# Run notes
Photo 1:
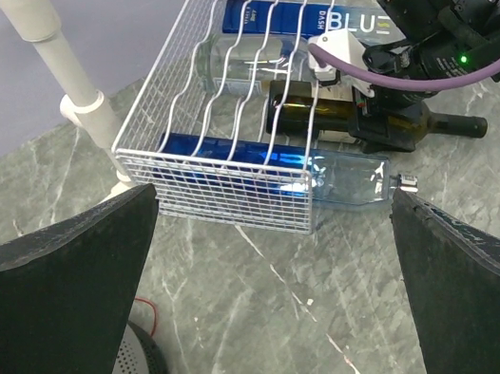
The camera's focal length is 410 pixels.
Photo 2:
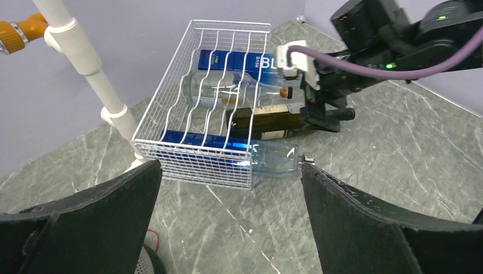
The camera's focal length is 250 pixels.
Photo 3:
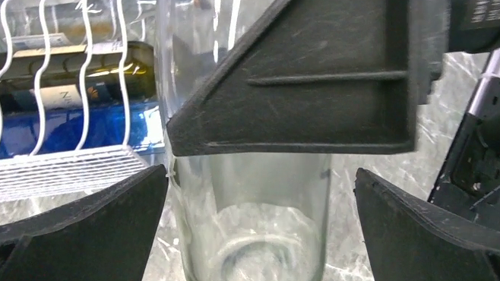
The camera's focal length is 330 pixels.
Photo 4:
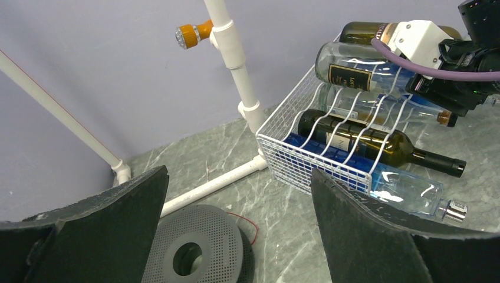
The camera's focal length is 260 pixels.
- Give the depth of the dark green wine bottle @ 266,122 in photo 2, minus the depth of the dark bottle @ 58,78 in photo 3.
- 136mm
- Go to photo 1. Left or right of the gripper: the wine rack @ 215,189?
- Left
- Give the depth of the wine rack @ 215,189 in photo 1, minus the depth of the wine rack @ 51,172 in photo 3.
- 141mm
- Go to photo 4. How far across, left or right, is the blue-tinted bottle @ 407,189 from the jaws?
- 250mm right
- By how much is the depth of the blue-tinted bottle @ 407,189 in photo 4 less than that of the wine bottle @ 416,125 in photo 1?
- 89mm
